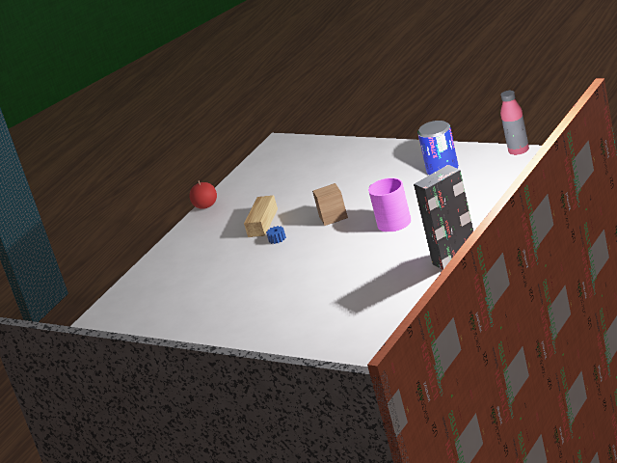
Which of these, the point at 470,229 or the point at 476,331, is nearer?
the point at 476,331

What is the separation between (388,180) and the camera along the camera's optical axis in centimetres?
355.7

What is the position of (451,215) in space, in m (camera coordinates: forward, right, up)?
(3.318, 0.289, 0.032)

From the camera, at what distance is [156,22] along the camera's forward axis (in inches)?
278.84

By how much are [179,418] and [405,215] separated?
0.704 meters

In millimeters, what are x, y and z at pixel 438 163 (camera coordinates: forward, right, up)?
(3676, 290, 152)

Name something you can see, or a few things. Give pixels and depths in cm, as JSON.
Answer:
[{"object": "bottle", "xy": [513, 124], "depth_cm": 366.5}, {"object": "can", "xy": [437, 146], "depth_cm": 365.4}]

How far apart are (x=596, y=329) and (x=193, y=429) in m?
0.977

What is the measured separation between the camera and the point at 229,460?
10.372 ft

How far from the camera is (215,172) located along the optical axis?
5935 millimetres

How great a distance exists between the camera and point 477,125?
18.881 ft

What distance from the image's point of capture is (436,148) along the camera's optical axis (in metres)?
3.656

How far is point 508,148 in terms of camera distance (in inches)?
146.03

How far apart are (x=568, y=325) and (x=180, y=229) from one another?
0.919 m

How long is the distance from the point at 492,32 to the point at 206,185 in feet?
9.350

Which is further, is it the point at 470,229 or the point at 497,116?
the point at 497,116

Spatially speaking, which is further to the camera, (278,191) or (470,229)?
(278,191)

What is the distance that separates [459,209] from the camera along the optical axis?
10.910ft
